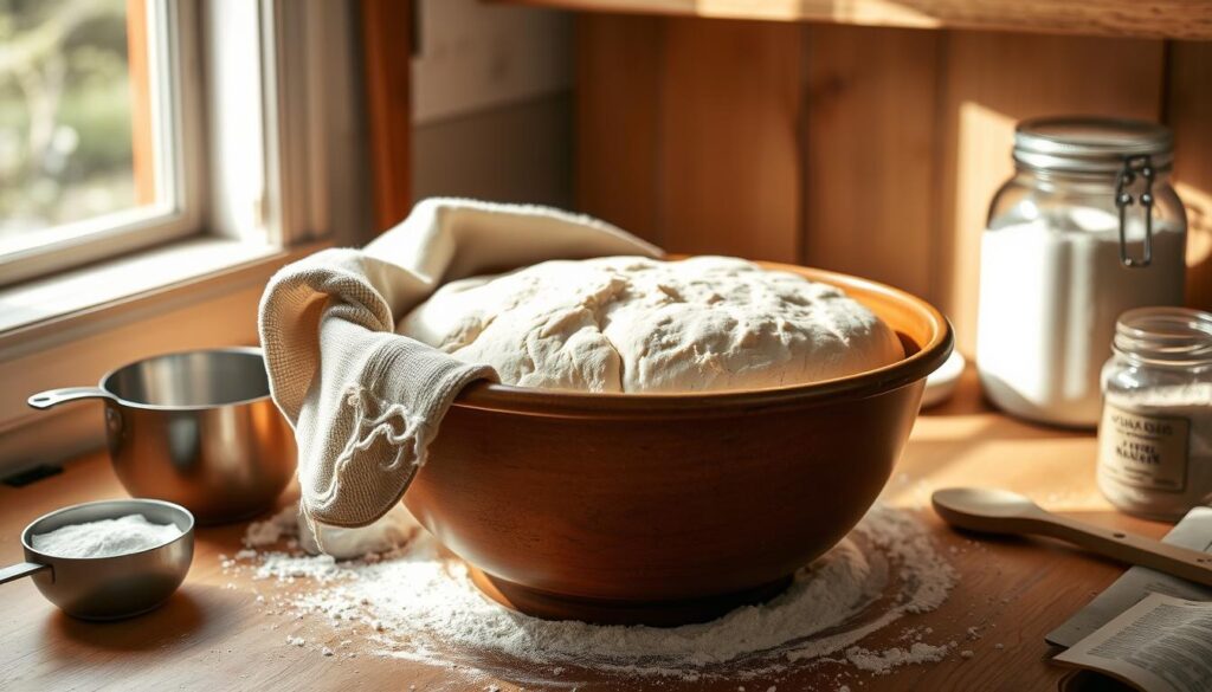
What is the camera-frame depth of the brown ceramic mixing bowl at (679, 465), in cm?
87.5
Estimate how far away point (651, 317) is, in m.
0.949
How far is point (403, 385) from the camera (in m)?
0.955
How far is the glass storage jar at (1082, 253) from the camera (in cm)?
127.8
